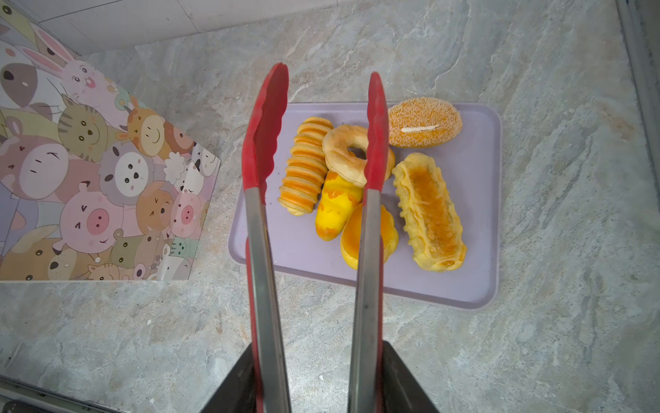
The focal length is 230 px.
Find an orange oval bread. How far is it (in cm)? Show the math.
Position in the image: (434, 228)
Edge pixels: (405, 220), (453, 205)
Apparent span = √((453 - 405)² + (220 - 205)²) = 50 px
Actual span ≈ 6.3 cm
Depth = focal length × actual span / apparent span = 230 × 6.3 / 50 = 29.0 cm
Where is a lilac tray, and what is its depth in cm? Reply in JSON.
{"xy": [468, 158], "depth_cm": 32.5}
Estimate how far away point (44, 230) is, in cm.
21.1
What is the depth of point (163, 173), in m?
0.322
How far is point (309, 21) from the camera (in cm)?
45.4
